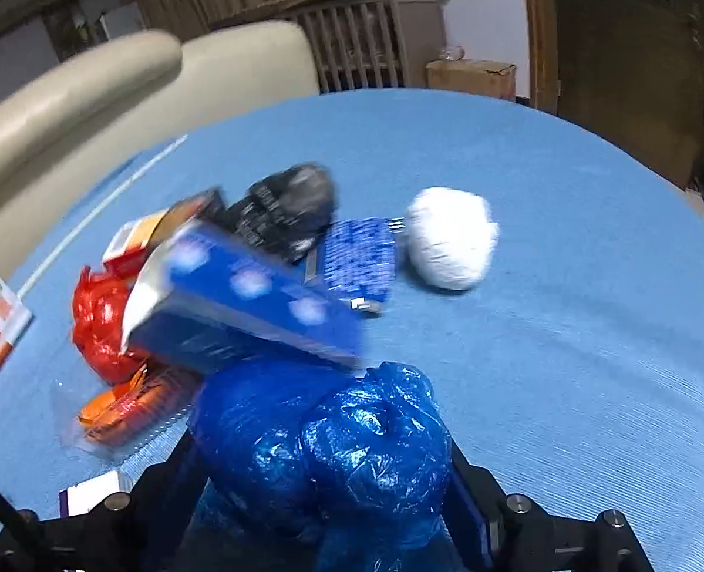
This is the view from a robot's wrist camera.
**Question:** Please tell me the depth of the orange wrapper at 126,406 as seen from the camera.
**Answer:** Estimated at 5.7 inches.

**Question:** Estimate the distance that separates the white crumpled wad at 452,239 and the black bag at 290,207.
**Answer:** 3.3 inches

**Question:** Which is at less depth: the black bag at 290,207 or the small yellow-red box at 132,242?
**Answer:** Looks like the black bag.

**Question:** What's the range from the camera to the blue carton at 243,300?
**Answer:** It's 4.1 inches away.

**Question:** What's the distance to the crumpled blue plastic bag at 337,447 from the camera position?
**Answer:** 3.3 inches.

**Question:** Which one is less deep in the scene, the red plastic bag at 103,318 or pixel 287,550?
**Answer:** That's pixel 287,550.

